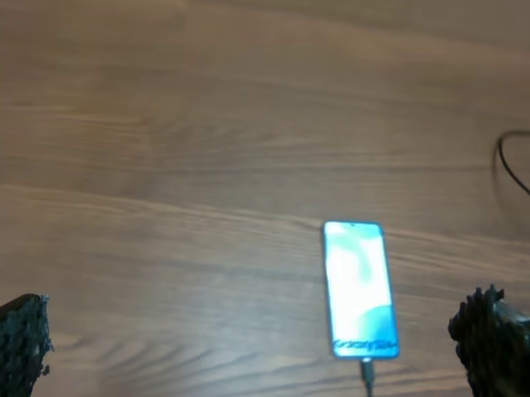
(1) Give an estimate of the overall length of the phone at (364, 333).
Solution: 15.7 centimetres
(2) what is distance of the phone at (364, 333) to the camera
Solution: 44.6 centimetres
